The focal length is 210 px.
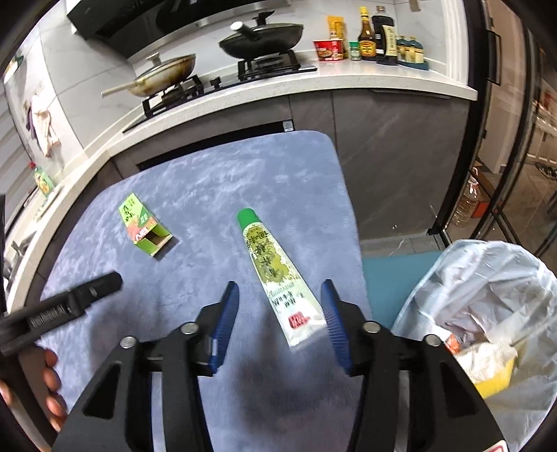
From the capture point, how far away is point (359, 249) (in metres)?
0.191

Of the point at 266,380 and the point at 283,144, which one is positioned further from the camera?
the point at 283,144

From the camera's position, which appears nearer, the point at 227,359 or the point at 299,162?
the point at 227,359

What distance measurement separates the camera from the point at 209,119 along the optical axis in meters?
0.545

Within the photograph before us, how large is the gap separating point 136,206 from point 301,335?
287 mm

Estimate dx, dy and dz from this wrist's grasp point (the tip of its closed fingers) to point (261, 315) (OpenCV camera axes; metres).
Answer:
(-0.015, 0.029, 0.034)

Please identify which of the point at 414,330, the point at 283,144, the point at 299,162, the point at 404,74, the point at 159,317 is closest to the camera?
the point at 414,330

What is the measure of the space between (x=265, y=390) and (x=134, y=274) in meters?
0.207

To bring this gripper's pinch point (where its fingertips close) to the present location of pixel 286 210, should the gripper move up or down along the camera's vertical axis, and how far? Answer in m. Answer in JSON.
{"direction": "up", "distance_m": 0.062}

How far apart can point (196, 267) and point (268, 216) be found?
3.72 inches

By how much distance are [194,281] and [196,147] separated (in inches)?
22.15

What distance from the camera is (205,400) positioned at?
0.122m

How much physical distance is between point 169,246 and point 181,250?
0.88 inches

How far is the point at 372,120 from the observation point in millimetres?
532

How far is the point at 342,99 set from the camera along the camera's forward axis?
0.493 meters

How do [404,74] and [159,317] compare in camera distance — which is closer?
[159,317]

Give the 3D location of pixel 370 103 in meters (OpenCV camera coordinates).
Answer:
(0.258, -0.368, 0.491)

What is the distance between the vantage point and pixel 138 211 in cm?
25.9

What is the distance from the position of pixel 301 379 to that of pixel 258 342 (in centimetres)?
4.3

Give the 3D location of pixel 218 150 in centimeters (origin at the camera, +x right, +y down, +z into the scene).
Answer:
(-11.5, -15.7, 37.6)

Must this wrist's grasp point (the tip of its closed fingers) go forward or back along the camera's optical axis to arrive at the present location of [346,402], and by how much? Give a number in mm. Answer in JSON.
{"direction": "back", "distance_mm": 23}

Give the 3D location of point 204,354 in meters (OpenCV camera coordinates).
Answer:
(-0.027, 0.044, 0.067)

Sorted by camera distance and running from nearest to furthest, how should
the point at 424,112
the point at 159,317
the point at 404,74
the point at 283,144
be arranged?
the point at 159,317
the point at 283,144
the point at 404,74
the point at 424,112

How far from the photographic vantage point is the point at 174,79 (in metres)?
0.603

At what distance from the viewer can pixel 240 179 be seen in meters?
0.292

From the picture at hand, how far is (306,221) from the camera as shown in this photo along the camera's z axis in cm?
21.8

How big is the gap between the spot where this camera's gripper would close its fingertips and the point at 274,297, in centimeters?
3.6
